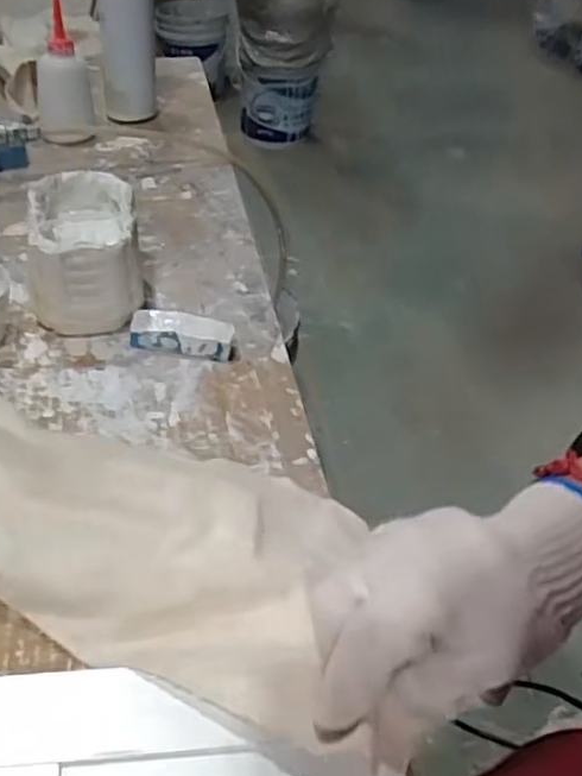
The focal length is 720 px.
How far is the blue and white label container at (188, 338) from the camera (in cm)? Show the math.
Edge pixels: (130, 325), (234, 344)
True span ≈ 7.8 cm
Span in pixels = √((234 − 130)² + (344 − 325)²) = 106 px
Distance = focal length × true span ÷ span in pixels = 720 × 7.8 ÷ 106 = 53.0 cm
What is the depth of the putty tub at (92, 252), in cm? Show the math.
Edge pixels: (84, 169), (84, 336)
True span ≈ 12.8 cm
Span in pixels = 336 − 169 = 167 px
Distance = focal length × true span ÷ span in pixels = 720 × 12.8 ÷ 167 = 55.2 cm
